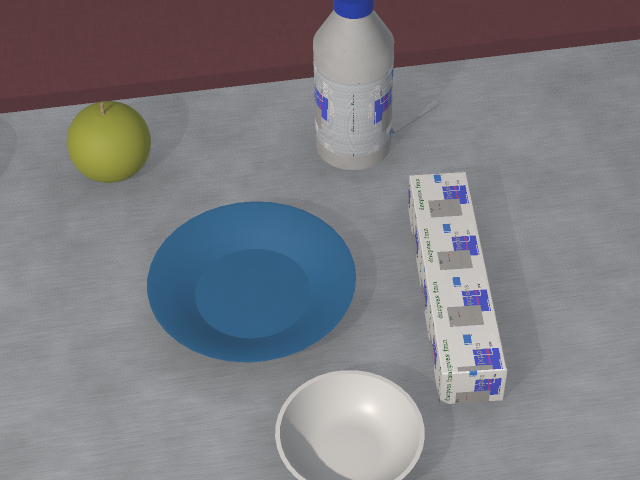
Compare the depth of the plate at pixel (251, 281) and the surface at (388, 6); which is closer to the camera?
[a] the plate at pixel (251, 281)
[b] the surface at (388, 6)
[a] the plate at pixel (251, 281)
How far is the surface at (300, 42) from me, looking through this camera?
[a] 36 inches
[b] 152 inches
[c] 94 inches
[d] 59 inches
[c] 94 inches
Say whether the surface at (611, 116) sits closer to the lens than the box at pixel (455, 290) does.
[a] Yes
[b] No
[b] No
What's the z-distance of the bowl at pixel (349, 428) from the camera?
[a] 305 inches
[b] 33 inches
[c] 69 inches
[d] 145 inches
[b] 33 inches
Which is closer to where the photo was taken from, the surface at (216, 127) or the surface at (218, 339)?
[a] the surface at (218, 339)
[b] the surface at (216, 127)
[a] the surface at (218, 339)
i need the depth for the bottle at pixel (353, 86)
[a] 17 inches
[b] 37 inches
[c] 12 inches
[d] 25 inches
[b] 37 inches
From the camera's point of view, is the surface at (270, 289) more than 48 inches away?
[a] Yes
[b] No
[b] No
